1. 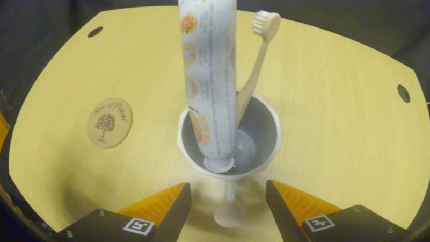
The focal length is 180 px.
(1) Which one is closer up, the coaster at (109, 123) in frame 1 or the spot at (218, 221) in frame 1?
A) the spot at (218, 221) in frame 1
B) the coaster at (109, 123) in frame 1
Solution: A
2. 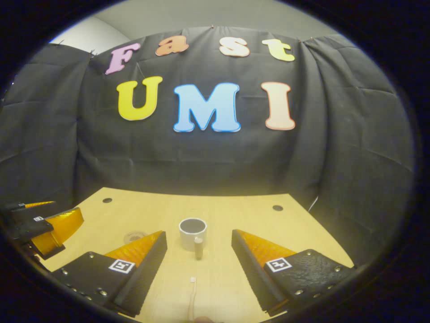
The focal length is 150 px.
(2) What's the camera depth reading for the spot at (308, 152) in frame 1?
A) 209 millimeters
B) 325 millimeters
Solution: A
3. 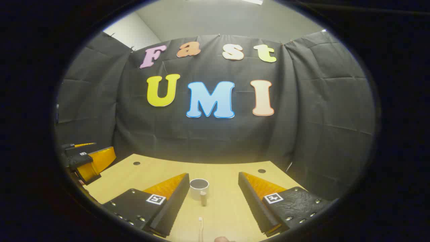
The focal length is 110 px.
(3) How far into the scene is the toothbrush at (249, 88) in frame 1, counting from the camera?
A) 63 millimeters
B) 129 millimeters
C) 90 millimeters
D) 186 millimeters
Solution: B
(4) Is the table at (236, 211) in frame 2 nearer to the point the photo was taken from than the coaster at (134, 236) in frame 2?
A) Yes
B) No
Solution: B
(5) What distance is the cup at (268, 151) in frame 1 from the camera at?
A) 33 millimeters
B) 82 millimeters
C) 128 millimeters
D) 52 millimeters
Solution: C
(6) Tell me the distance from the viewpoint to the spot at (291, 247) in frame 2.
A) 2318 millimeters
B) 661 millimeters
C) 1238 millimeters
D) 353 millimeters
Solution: D
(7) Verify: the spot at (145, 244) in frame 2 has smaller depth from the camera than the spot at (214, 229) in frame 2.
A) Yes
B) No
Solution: A
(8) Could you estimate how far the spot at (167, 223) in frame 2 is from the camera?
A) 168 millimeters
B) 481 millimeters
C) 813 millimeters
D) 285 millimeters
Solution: B
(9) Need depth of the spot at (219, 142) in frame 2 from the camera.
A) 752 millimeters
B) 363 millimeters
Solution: A
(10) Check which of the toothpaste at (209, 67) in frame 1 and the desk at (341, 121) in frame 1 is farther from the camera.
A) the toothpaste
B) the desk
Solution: B
